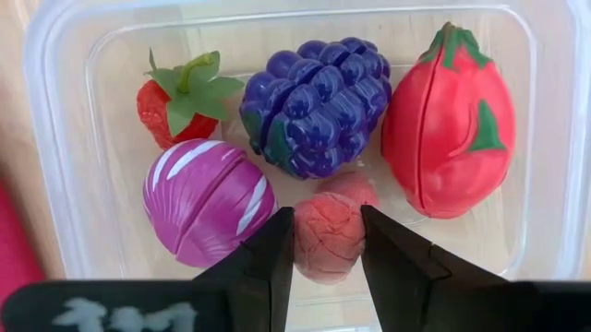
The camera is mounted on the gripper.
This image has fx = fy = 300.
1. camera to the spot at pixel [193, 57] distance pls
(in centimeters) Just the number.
13.7
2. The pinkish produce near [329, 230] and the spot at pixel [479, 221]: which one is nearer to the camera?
pinkish produce near [329, 230]
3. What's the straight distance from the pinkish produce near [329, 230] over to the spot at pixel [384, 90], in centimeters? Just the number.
5.4
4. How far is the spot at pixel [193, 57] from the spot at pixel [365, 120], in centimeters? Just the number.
8.6
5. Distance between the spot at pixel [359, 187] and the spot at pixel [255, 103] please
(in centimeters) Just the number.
5.5
